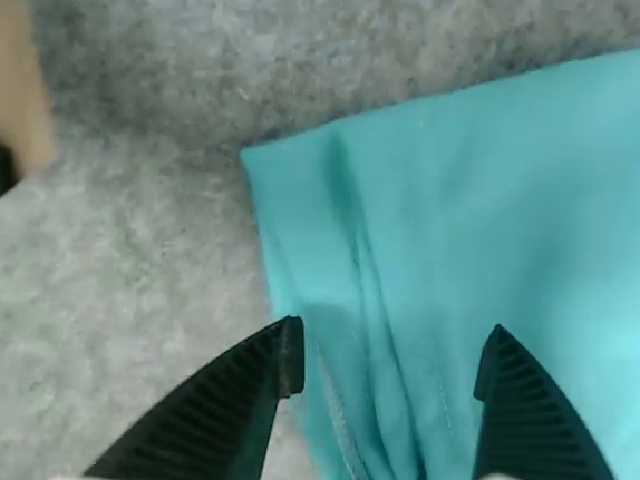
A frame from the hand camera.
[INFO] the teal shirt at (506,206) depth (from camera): 0.122 meters
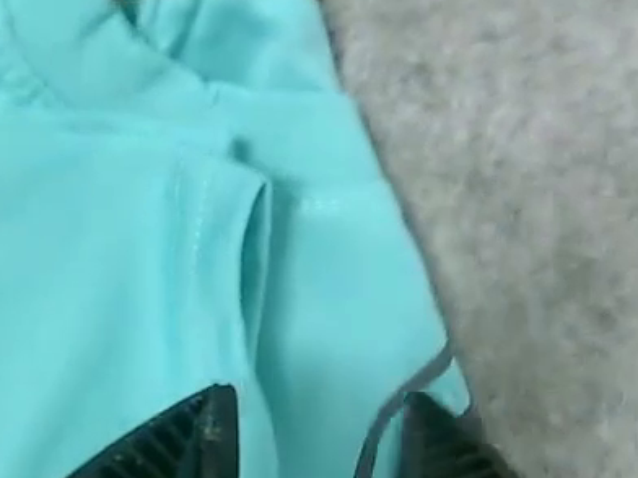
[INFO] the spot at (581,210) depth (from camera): 0.190 meters
